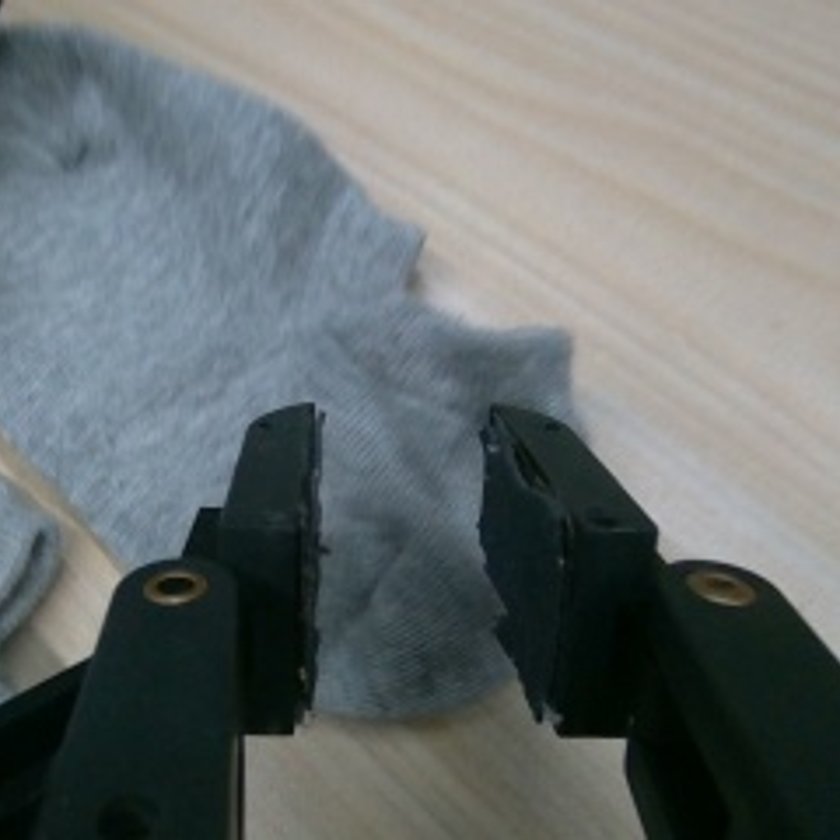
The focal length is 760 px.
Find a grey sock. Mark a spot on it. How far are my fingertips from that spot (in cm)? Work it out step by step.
Where the fingertips would meet: pixel (395, 463), depth: about 11.2 cm
Grey sock: pixel (148, 267), depth: about 14.2 cm
Ahead = object depth - fingertip depth = 14.2 - 11.2 = 3.0 cm
Right of the fingertips: about -4.3 cm
Down from the fingertips: about -3.5 cm
Straight-line distance = sqrt(ahead^2 + right^2 + down^2) = sqrt(3.0^2 + (-4.3)^2 + (-3.5)^2) = 6.3 cm
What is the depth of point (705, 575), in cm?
6.9
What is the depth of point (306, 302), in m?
0.131
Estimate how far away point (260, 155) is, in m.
0.143
